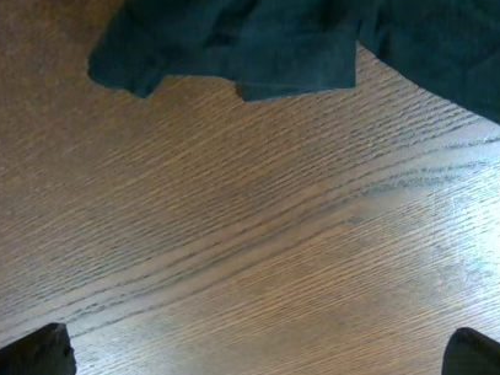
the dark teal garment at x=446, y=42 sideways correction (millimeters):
right by 75
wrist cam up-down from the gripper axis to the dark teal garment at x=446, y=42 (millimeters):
up by 63
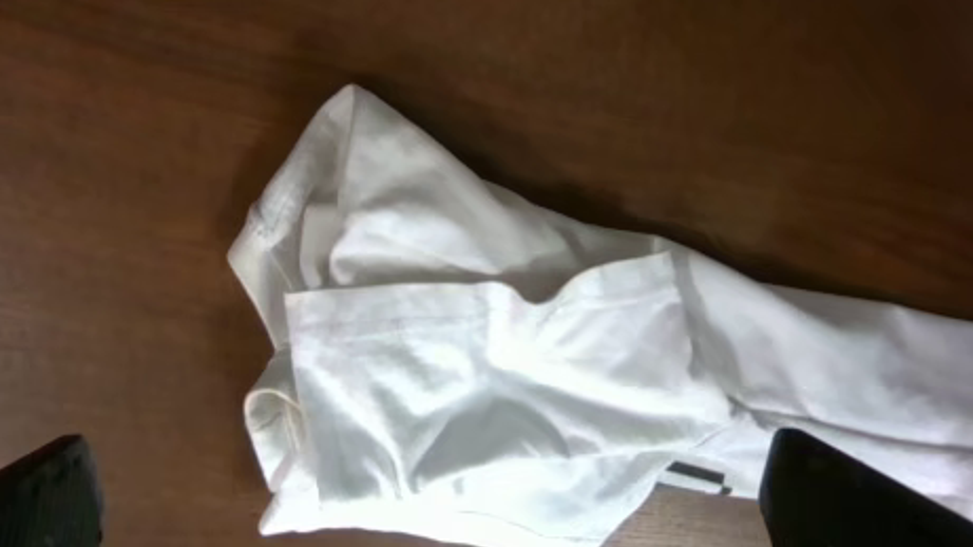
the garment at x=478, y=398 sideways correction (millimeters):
right by 17
